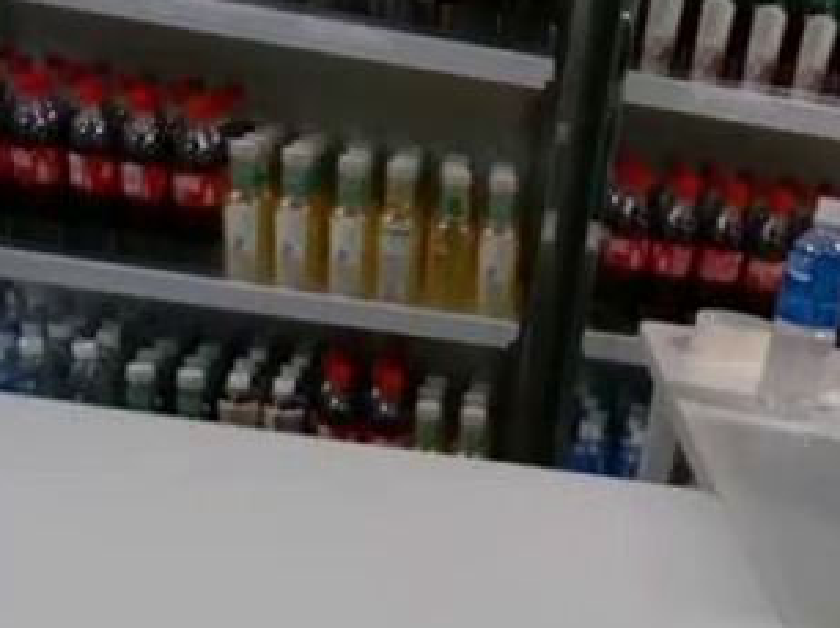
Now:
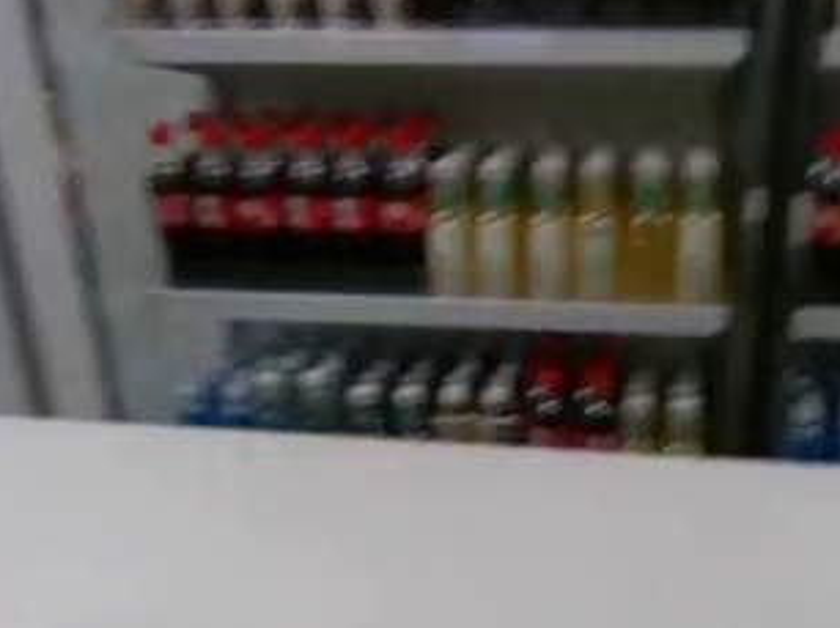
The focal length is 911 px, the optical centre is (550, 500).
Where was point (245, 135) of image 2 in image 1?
[24, 80]
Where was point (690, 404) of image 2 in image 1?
[479, 413]
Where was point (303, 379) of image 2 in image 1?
[73, 350]
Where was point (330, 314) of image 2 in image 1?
[108, 283]
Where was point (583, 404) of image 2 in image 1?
[374, 404]
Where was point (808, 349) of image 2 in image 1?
[595, 371]
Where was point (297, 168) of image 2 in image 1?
[83, 124]
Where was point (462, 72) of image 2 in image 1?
[274, 53]
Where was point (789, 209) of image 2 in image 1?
[586, 234]
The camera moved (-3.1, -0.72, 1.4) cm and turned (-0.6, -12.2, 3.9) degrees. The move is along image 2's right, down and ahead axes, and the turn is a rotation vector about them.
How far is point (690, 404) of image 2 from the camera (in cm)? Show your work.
Same point in image 1: (479, 413)
Lens distortion: small
Corrected for the turn = (479, 413) rotated by (0.6, 12.2, -3.9) degrees = (668, 401)
Shift in x = 668 - 690 = -22 px
Pixels from centre = 668 - 550 = 118 px
Depth = (focal length × move right - pixels from centre × move ahead) / shift = (911 × (-3.1) - 118 × 1.4) / (-22) = (-2824.1 - 165.2) / (-22) = -2989.3 / (-22) = 135.9 cm
